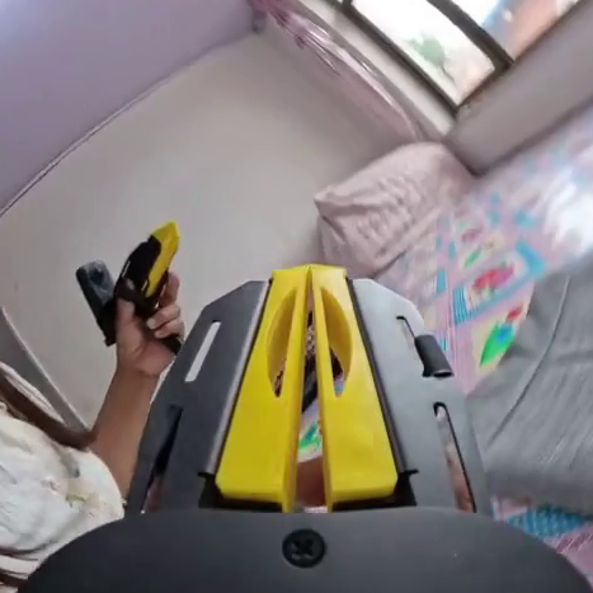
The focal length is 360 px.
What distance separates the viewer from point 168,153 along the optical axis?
6.861 ft

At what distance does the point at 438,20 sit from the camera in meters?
1.47

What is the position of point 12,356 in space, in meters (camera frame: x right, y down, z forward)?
(-1.896, 0.417, 1.958)

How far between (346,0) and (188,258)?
186.0 cm

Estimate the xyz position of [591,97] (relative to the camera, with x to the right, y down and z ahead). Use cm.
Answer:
(128.7, -85.5, 109.6)

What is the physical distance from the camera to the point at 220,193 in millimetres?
2139

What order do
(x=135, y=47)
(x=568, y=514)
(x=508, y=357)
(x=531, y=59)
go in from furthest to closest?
1. (x=135, y=47)
2. (x=531, y=59)
3. (x=508, y=357)
4. (x=568, y=514)

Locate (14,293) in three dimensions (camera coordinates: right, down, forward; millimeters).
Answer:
(-1840, 4, 1940)

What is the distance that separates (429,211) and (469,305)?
3.719ft

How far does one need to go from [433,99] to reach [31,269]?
2.69m

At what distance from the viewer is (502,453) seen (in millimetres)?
347

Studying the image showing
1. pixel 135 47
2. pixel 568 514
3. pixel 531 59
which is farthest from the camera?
pixel 135 47

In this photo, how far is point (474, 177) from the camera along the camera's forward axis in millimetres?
1818

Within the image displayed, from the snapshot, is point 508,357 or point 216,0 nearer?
point 508,357

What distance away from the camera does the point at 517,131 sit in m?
1.46

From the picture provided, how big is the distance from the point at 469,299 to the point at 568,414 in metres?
0.54

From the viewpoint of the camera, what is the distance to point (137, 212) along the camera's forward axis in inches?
81.72

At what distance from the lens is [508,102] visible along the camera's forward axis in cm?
139.7

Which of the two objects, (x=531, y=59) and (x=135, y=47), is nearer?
(x=531, y=59)

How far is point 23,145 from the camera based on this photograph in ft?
5.33

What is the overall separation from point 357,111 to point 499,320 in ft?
6.25

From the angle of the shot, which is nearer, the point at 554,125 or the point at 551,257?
the point at 551,257

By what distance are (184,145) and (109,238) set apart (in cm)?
74.8
